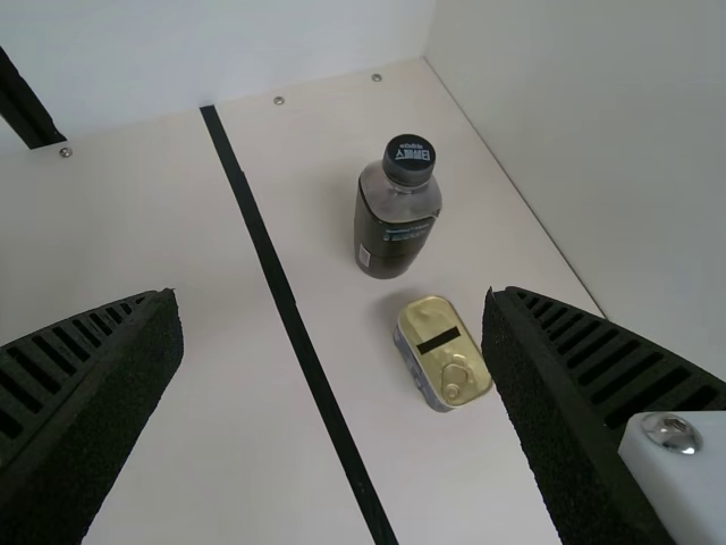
To fit around the tin located at x=444, y=355, the fingers should spread 2.5 inches.
Lengthwise, the tin located at x=444, y=355 comes in at around 4.0 inches.
The bottle located at x=395, y=220 is at a depth of 14.5 inches.
